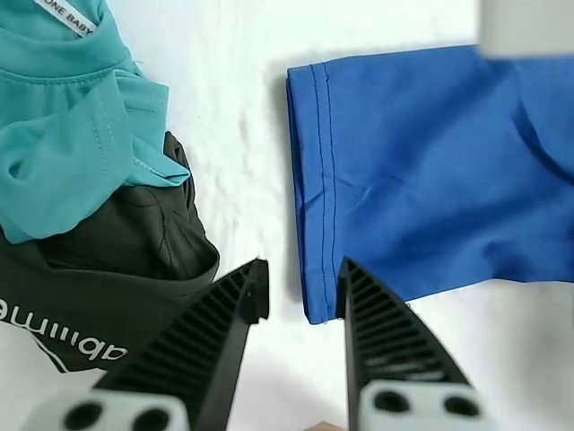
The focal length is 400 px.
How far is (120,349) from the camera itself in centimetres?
24.8

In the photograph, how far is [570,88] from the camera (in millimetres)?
233

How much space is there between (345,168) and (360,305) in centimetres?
14.9

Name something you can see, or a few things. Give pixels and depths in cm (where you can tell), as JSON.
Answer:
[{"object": "dark shirt", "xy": [117, 268]}, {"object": "blue shirt", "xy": [421, 180], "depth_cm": 24.5}, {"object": "teal shirt", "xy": [72, 136], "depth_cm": 18.5}]

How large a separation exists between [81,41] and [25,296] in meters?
0.136

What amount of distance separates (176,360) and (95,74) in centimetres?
17.8

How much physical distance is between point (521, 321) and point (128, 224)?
0.252 meters

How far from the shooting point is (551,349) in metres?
0.269

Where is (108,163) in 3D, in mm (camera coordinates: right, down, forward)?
(-85, -25, 195)

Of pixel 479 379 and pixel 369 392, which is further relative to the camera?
pixel 479 379

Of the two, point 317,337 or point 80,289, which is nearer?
point 80,289

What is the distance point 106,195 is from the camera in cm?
20.6

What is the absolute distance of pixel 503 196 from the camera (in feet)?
0.803

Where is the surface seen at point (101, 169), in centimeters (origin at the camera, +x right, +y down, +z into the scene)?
(-8.8, -2.2, 19.4)

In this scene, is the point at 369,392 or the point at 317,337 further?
the point at 317,337

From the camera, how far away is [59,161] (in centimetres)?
18.2

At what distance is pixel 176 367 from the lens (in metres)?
0.087

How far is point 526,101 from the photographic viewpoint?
0.772 feet
